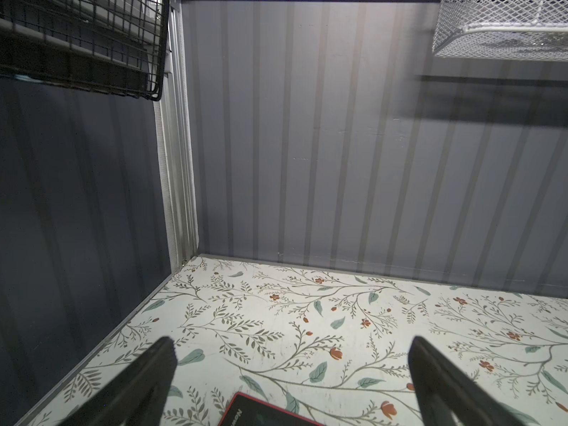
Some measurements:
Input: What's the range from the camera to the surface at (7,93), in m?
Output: 0.237 metres
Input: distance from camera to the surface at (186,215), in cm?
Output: 50.3 centimetres
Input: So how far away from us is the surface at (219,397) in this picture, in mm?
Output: 246 millimetres
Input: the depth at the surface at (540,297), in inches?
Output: 16.1 inches
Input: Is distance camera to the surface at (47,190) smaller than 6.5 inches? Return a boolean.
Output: false
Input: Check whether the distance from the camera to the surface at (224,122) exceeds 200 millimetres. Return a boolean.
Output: true
